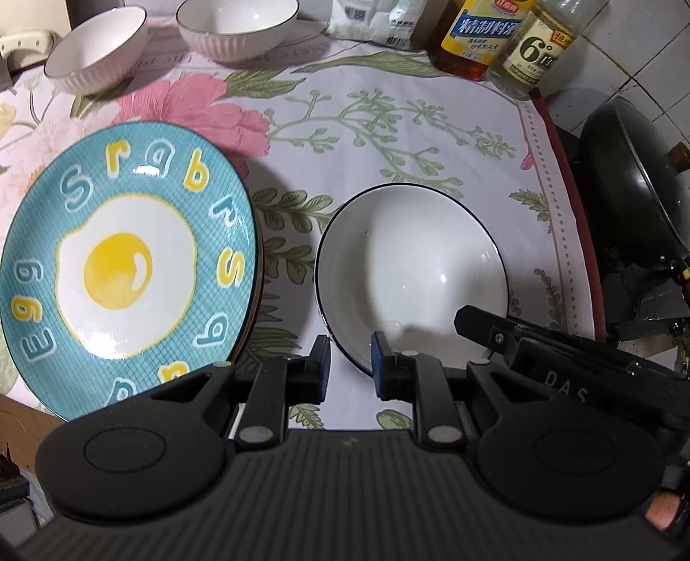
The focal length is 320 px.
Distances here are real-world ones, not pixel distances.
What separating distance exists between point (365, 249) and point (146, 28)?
0.982ft

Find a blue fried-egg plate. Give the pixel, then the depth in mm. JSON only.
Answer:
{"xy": [125, 268], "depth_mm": 170}

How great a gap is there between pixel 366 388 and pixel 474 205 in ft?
0.606

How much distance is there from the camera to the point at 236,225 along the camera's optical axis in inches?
6.99

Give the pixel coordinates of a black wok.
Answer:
(634, 194)

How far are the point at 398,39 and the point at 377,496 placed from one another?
0.398 m

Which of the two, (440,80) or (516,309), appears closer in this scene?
(516,309)

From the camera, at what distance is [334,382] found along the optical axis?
204 millimetres

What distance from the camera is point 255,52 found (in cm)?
23.7

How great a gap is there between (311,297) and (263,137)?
0.449ft

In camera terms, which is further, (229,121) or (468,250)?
(229,121)

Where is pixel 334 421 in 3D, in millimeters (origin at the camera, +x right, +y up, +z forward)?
(-9, -103, 197)

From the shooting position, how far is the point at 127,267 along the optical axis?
6.73 inches

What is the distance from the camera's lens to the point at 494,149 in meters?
0.307

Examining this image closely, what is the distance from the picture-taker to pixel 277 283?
0.704 ft

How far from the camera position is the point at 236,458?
5.2 centimetres

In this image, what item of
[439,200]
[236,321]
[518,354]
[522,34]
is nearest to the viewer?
[518,354]

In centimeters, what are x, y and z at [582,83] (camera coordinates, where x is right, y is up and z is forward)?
(38.0, 29.5, 35.1)

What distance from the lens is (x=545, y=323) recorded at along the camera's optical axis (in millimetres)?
260
